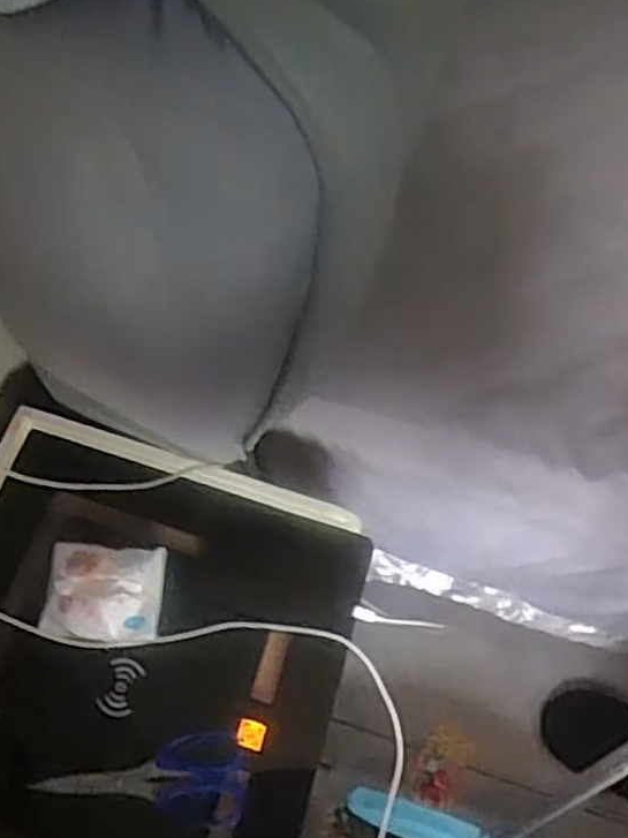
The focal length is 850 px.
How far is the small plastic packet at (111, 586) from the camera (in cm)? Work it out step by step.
Opposite edges: (46, 593), (163, 593)
Actual size ≈ 10.9 cm
Apparent size = 163 − 46 = 117 px
Depth = focal length × actual size / apparent size = 850 × 10.9 / 117 = 79.2 cm
